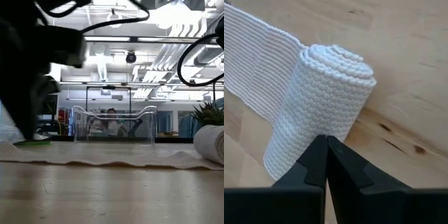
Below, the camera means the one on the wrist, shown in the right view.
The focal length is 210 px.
In my own camera frame, to point at the bandage located at [319, 101] I have to go up.
Laterally, the bandage located at [319, 101] lies away from the gripper tips by 4 millimetres left.
The fingertips would draw even with the bandage located at [319, 101] after a forward move of 8 millimetres.
